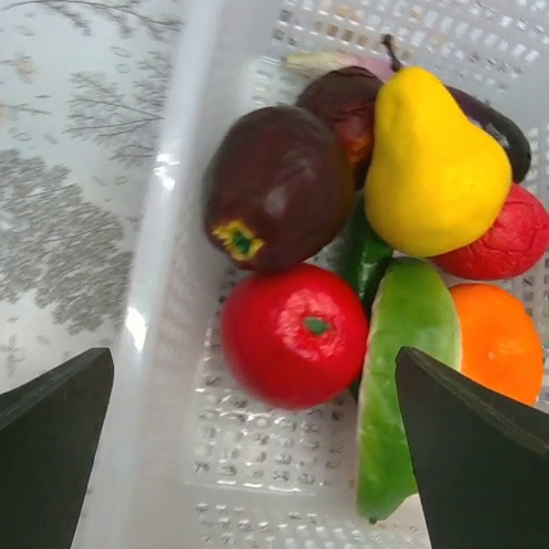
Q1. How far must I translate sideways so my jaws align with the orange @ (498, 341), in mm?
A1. right by 133 millimetres

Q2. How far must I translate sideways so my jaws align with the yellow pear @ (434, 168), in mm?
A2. right by 82 millimetres

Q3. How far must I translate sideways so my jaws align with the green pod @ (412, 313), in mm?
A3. right by 78 millimetres

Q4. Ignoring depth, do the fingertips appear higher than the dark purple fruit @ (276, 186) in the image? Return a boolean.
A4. false

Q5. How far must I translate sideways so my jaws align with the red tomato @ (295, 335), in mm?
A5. right by 19 millimetres

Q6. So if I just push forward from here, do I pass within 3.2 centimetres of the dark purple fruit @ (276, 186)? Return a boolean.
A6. true

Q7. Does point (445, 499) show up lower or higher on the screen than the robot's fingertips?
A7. lower

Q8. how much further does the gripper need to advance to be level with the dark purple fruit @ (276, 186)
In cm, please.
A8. about 9.5 centimetres

